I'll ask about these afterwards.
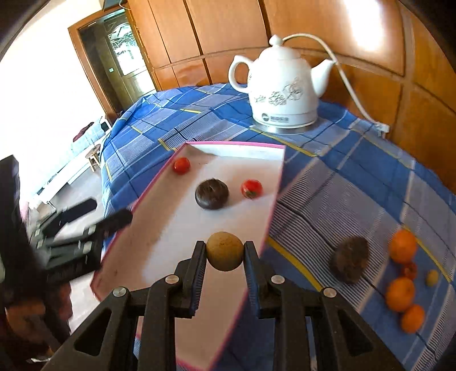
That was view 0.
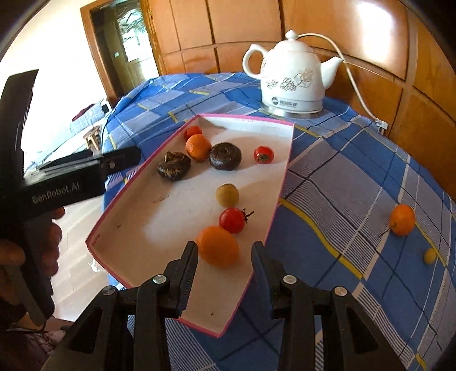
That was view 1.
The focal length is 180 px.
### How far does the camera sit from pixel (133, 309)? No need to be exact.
61 mm

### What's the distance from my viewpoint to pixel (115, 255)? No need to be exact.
176 mm

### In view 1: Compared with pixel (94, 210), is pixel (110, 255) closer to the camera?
yes

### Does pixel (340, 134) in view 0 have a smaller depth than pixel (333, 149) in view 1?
no

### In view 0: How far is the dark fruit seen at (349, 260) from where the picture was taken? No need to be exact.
129 mm

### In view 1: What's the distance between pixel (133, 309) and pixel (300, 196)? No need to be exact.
195 mm

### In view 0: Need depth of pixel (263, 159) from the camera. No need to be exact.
274 mm

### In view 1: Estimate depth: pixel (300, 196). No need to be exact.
194 mm

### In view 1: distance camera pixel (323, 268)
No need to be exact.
142 mm

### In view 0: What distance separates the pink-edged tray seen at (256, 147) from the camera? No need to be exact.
266 mm

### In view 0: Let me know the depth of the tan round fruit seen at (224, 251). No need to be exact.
109 mm

